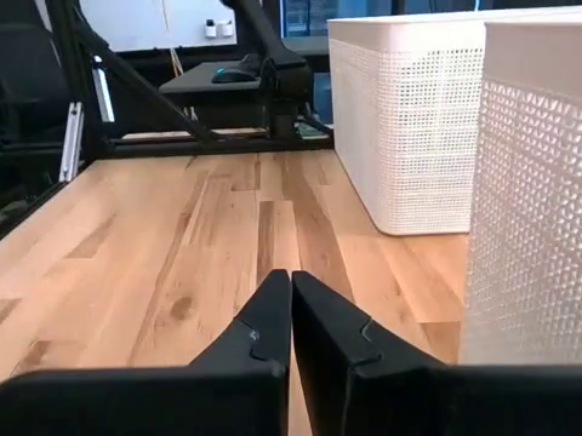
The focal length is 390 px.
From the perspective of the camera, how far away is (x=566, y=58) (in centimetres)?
14.2

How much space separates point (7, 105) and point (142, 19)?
5.865ft

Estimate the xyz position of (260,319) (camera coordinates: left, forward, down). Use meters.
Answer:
(0.006, 0.075, 0.019)

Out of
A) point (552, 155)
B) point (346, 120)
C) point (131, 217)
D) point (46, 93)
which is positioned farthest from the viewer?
point (46, 93)

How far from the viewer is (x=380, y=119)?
398 millimetres

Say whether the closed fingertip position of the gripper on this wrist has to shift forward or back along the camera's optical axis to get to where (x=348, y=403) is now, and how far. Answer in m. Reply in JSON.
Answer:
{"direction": "back", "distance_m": 0.046}

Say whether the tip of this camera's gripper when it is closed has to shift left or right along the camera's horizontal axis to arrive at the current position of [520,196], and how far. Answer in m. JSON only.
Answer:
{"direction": "right", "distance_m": 0.098}

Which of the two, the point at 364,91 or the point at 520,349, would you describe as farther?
the point at 364,91

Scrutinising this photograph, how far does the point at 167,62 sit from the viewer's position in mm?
3292

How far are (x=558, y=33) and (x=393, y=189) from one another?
0.28 m

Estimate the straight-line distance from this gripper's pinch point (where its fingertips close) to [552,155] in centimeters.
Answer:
11.5

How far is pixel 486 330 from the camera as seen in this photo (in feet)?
0.76

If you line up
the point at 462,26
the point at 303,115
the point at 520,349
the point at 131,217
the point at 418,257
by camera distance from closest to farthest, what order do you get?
the point at 520,349, the point at 462,26, the point at 418,257, the point at 131,217, the point at 303,115

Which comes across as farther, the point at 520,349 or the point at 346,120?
the point at 346,120

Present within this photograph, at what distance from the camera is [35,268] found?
0.40 meters

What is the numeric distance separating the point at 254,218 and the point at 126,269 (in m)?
0.17

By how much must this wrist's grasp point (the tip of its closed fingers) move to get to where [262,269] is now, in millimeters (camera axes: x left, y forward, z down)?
(31, 291, 33)

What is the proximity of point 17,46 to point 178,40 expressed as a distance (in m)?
1.51

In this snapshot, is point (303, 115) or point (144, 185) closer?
point (144, 185)

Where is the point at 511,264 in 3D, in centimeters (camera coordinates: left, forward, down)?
(-10.4, 19.5, 2.2)

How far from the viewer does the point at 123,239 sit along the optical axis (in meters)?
0.46

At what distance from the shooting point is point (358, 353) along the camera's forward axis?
65 millimetres

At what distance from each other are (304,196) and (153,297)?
0.27 metres

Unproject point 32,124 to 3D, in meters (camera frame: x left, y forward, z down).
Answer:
(1.325, 1.909, -0.482)

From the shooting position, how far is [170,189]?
1.950ft

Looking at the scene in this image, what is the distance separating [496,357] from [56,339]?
0.32 m

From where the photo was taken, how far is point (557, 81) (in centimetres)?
14.8
